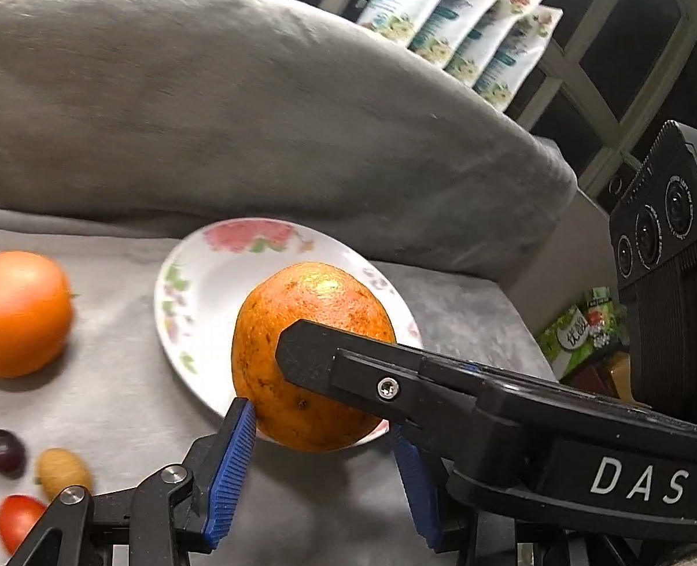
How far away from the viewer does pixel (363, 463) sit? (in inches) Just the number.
7.6
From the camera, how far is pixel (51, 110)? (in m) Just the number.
0.141
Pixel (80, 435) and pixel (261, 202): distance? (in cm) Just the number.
20.3
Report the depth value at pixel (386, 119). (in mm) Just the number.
247
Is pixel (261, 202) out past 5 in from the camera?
Yes.
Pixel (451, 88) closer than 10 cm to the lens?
No.
